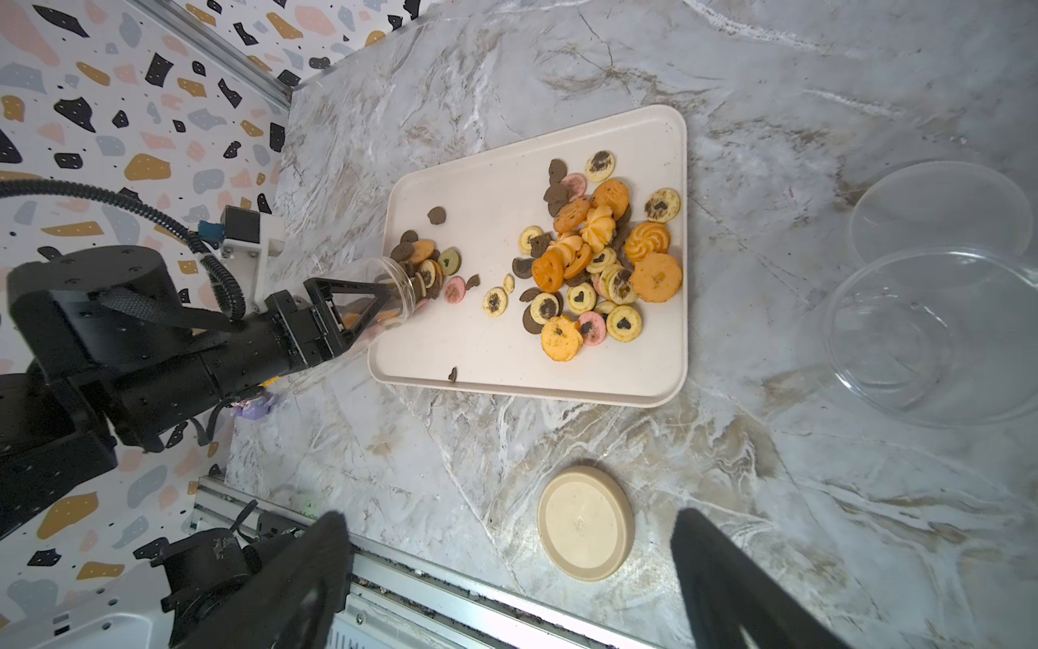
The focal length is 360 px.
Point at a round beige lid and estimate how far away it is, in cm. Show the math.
Pixel: (585, 519)
Opposite edges: (545, 548), (626, 498)
Size in the image = √((626 - 545)² + (548 - 498)²) = 95 px
Actual size ≈ 8.4 cm
Distance = focal length × actual size / size in the image = 360 × 8.4 / 95 = 31.8 cm
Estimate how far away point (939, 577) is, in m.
0.222
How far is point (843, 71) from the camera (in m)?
0.292
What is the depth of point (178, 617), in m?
0.346
